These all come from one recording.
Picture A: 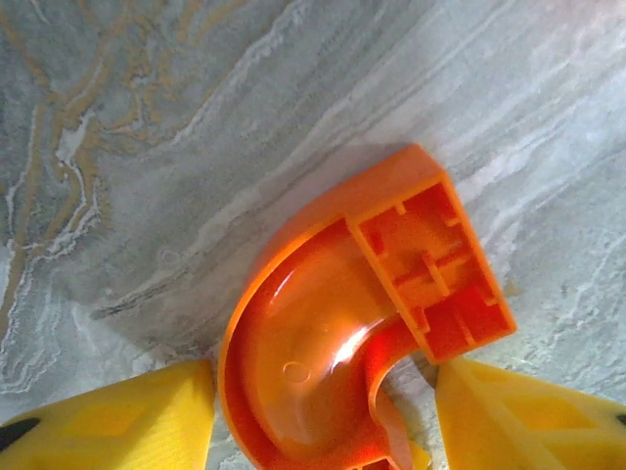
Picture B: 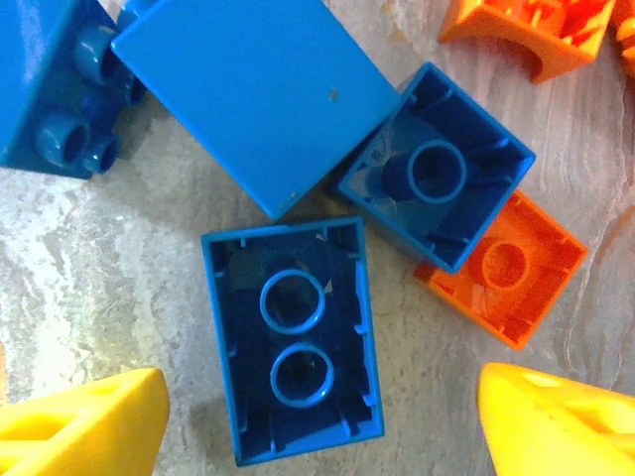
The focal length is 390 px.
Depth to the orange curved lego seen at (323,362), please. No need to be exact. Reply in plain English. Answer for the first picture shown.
Somewhere near 76 millimetres.
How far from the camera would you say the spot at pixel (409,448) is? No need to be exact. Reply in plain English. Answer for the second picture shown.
About 109 millimetres from the camera.
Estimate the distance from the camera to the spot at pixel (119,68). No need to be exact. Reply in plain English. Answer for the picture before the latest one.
The camera is 63 millimetres from the spot at pixel (119,68).
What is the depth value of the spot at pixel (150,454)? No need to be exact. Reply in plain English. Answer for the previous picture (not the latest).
About 60 millimetres.
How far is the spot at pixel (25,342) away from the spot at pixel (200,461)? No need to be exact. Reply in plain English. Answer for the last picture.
It's about 52 millimetres.
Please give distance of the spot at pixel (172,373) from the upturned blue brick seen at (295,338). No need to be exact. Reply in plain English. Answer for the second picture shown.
36 millimetres or so.
